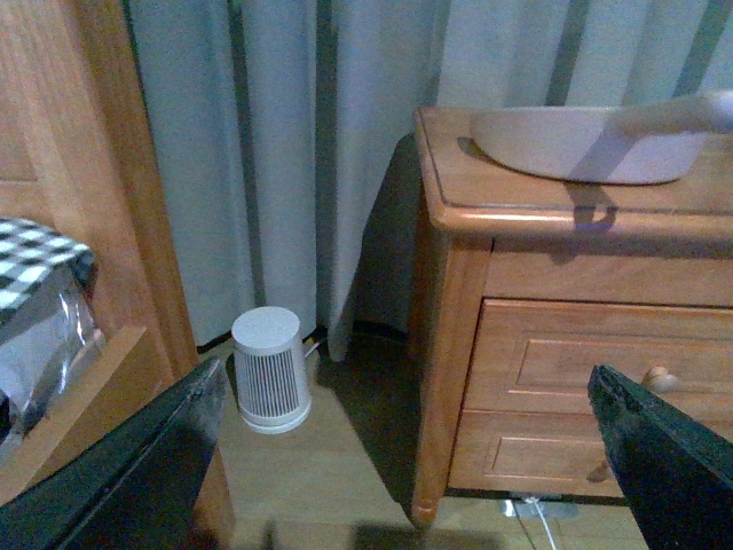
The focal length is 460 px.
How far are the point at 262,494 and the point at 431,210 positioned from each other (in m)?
0.531

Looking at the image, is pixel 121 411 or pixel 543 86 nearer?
pixel 121 411

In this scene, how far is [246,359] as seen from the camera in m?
0.748

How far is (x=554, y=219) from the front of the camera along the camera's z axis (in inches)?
14.18

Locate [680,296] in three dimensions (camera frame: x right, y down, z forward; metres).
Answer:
(0.285, 0.013, 0.409)

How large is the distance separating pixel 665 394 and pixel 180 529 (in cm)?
51.7

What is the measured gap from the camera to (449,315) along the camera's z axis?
0.431 metres

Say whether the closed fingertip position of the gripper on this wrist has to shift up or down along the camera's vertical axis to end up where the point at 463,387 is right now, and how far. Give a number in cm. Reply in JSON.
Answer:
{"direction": "down", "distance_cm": 8.9}

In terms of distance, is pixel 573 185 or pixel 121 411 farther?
pixel 573 185

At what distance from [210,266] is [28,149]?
53.4 centimetres

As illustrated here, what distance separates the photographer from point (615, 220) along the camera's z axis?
365 mm

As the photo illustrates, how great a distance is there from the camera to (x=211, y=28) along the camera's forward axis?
658 mm

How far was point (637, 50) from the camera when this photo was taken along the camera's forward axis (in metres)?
0.608

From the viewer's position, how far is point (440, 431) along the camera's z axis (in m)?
0.510

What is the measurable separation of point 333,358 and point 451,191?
61.5 cm

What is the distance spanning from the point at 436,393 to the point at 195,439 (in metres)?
0.421

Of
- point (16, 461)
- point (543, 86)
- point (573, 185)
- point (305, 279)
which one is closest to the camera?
point (16, 461)

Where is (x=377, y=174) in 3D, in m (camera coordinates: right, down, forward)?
(0.019, -0.180, 0.774)

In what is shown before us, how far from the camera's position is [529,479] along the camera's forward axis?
0.547 m

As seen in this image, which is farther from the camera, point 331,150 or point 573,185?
point 331,150

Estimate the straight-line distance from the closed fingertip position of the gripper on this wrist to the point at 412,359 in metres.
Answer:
0.851

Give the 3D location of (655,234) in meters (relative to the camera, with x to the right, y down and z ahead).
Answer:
(0.234, -0.038, 0.366)

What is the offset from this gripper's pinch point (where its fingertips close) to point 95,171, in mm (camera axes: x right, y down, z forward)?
(-192, -96, 205)

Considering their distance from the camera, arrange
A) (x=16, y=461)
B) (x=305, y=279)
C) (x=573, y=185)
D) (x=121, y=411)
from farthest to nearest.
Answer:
(x=305, y=279) → (x=573, y=185) → (x=121, y=411) → (x=16, y=461)

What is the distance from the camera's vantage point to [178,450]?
0.079m

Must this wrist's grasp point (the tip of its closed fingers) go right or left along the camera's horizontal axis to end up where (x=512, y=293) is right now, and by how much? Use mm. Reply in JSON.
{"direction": "right", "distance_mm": 124}

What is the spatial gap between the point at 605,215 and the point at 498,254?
0.291ft
